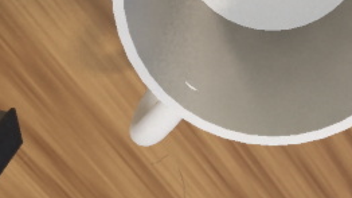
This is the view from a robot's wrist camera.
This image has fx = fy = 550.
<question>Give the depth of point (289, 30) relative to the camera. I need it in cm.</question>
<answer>about 23.6 cm</answer>
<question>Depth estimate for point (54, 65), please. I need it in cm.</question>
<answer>about 26.9 cm</answer>
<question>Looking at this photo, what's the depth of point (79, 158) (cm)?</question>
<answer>about 29.2 cm</answer>
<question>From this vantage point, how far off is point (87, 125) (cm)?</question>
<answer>about 28.2 cm</answer>
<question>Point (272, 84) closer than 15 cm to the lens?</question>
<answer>nope</answer>
